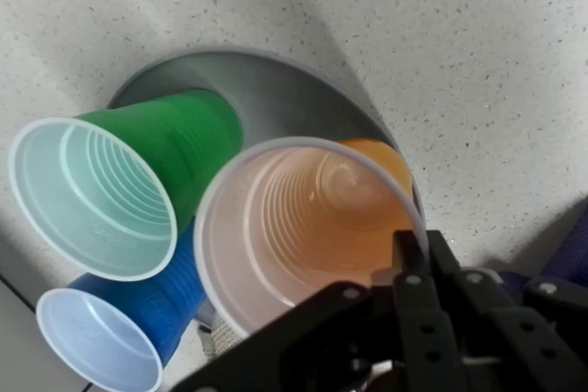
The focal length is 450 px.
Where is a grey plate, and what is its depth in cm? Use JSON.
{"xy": [288, 103], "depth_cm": 29.5}
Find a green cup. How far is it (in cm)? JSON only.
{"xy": [114, 167], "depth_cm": 28.0}
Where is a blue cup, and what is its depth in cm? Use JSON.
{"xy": [95, 343], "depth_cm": 32.2}
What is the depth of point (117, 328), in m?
0.332
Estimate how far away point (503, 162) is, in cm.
28.5
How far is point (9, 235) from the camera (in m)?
0.447
